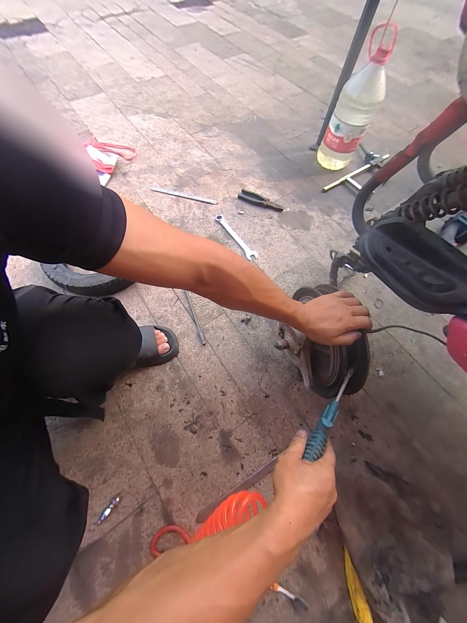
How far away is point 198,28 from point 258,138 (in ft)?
4.112

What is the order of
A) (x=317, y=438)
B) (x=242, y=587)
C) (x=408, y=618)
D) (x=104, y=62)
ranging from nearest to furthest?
(x=242, y=587) < (x=317, y=438) < (x=408, y=618) < (x=104, y=62)

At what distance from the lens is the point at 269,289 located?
315mm

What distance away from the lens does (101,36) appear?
45.69 inches

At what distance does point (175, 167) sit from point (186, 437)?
1.047m

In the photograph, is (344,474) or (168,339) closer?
(344,474)

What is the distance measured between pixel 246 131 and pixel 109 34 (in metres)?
1.081

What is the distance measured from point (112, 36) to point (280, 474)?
219.5 cm

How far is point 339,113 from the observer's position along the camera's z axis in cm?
78.9

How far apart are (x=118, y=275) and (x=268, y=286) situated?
0.668ft

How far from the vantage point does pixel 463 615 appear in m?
0.408

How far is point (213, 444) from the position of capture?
0.523m

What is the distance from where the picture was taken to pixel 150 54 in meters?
1.180

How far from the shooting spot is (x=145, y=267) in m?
0.211

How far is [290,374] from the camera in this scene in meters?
0.591

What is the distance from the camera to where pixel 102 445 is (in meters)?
0.514

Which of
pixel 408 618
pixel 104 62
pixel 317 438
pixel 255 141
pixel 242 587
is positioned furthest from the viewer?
pixel 104 62

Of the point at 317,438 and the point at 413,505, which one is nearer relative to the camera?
the point at 317,438

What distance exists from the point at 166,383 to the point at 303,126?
55.19 inches

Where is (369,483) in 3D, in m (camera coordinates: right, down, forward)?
(0.303, 0.384, 0.444)

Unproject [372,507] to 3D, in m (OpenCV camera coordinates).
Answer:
(0.302, 0.426, 0.434)

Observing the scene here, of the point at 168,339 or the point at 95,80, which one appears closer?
the point at 168,339

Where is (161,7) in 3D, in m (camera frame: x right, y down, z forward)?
(-0.516, -2.162, 1.417)
